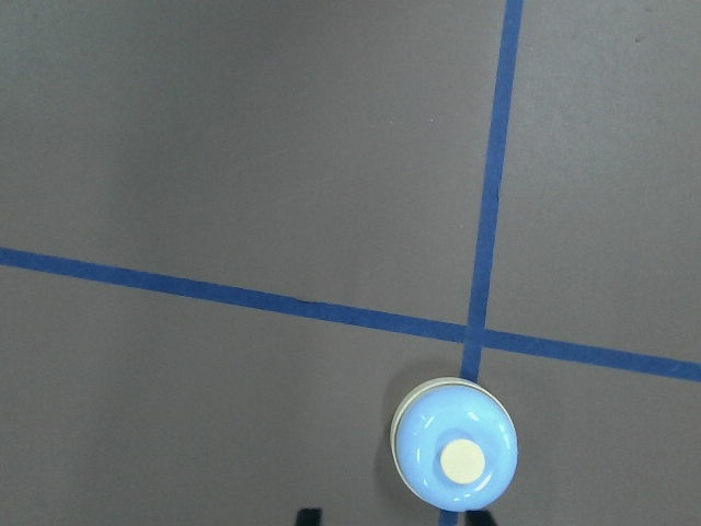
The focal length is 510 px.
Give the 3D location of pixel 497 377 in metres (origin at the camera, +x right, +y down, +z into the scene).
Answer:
(0.080, 0.063, 0.273)

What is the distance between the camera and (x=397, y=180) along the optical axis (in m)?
0.288

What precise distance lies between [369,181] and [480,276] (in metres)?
0.082

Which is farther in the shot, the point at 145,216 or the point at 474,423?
the point at 145,216

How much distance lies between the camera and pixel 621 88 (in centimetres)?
28.8

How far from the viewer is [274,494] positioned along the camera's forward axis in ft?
0.892

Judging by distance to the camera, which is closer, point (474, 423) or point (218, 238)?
point (474, 423)

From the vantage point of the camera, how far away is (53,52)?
0.305 metres

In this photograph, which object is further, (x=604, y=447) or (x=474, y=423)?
(x=604, y=447)

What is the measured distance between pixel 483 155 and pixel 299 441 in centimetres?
18.9

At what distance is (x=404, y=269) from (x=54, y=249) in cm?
20.2

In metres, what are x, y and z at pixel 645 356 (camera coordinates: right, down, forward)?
(0.159, 0.051, 0.271)

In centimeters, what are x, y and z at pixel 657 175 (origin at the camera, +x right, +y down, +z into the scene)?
(17.2, -4.8, 28.2)

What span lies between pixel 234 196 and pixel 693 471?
0.948 feet

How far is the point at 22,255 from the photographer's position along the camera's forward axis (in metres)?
0.292

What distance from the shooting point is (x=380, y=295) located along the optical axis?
0.923 ft

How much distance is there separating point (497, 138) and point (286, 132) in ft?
0.398

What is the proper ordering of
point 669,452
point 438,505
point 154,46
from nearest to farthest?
point 438,505 → point 669,452 → point 154,46

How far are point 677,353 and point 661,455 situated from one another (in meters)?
0.054

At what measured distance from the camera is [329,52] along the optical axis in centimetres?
29.8

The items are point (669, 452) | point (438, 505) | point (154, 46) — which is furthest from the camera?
point (154, 46)

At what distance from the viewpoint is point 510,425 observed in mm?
251

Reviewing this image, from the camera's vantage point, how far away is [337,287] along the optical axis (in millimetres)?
283
